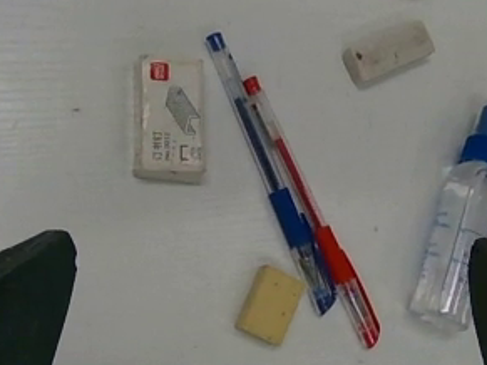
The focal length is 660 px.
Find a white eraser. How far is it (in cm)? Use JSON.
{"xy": [171, 116], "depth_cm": 29.8}
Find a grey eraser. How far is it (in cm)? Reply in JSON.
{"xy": [387, 51], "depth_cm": 36.0}
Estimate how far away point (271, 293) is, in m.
0.309
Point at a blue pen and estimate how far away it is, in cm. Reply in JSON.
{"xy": [265, 168], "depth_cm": 32.7}
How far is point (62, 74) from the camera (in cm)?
29.6
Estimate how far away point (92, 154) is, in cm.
29.5
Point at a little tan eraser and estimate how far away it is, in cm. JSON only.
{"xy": [270, 303], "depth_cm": 30.8}
